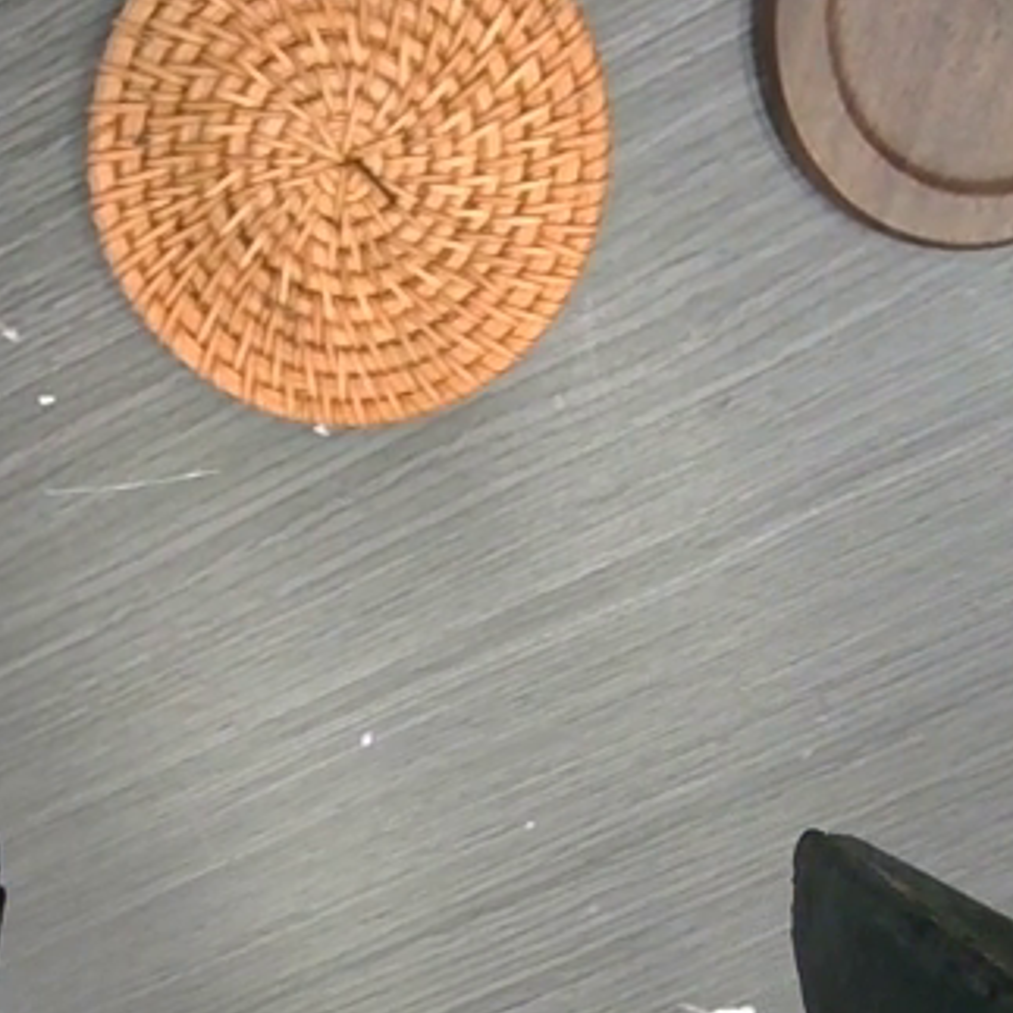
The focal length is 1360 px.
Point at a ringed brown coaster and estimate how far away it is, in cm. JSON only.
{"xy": [352, 95], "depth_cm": 24.9}
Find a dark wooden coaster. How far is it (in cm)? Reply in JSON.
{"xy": [992, 48], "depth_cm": 25.1}
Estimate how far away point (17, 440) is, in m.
0.28
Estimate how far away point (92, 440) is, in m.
0.28
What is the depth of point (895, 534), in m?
0.30
